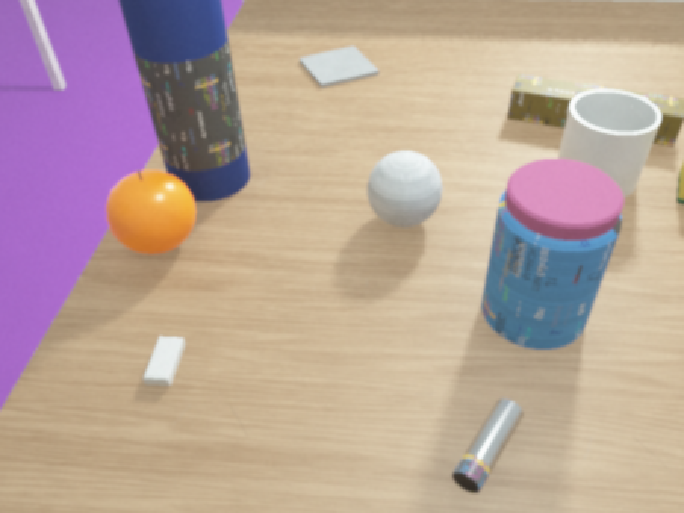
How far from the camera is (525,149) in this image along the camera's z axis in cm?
71.6

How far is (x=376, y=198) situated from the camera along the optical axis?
58.8 centimetres

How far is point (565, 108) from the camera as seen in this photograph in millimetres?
728

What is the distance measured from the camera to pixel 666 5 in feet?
3.280

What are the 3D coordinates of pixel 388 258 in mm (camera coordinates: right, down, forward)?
(44, 1, 591)

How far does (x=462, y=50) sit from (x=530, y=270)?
55.2 cm

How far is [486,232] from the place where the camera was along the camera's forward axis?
24.13 inches

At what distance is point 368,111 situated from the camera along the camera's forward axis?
79.0 centimetres

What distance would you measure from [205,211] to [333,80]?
0.294 m

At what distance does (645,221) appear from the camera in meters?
0.616

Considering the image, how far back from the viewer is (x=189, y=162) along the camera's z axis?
0.630 metres

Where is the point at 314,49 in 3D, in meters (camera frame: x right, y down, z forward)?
(-0.041, -0.304, 0.924)

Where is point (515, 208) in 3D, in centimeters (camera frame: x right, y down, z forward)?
(12.1, -3.4, 43.6)

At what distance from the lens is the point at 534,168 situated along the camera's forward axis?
0.462m

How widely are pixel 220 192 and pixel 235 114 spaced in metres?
0.084

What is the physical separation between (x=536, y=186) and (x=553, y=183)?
0.013 meters

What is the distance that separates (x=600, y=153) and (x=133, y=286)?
1.517ft
